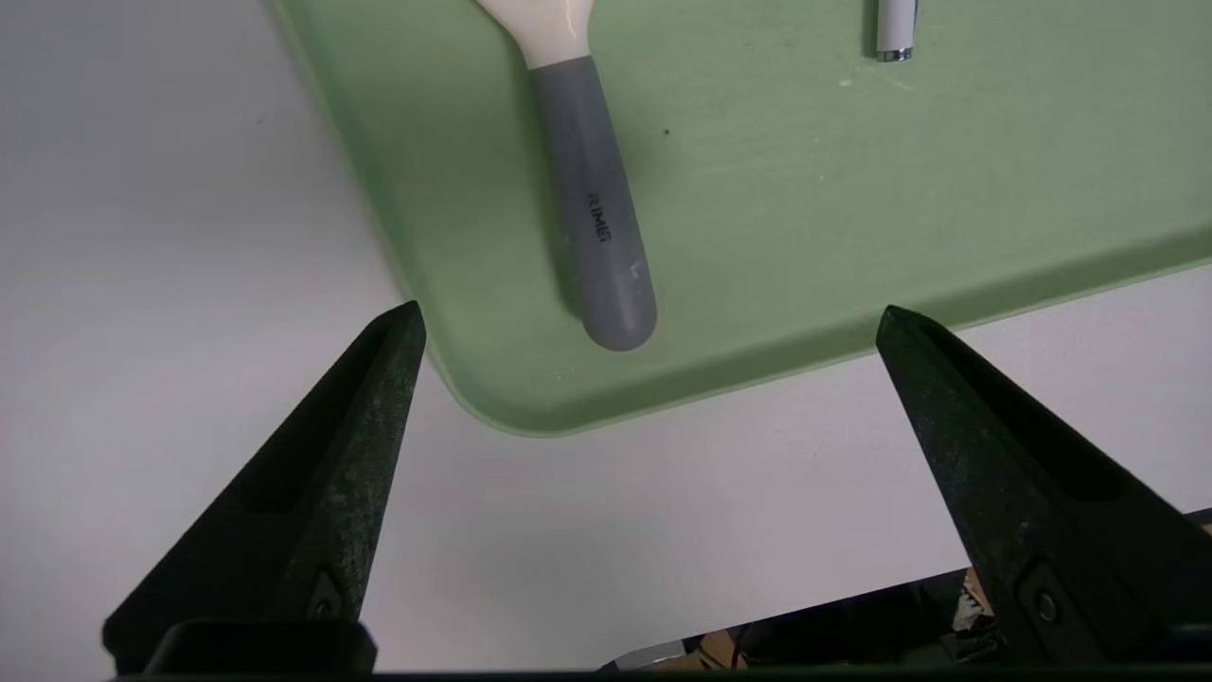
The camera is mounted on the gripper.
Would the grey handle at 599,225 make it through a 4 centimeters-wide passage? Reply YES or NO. YES.
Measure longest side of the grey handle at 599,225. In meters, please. 0.081 meters.
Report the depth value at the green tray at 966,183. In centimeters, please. 19.1 centimeters.
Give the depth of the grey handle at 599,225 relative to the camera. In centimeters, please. 16.7 centimeters.
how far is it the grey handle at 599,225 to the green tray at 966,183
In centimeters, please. 12.0 centimeters.
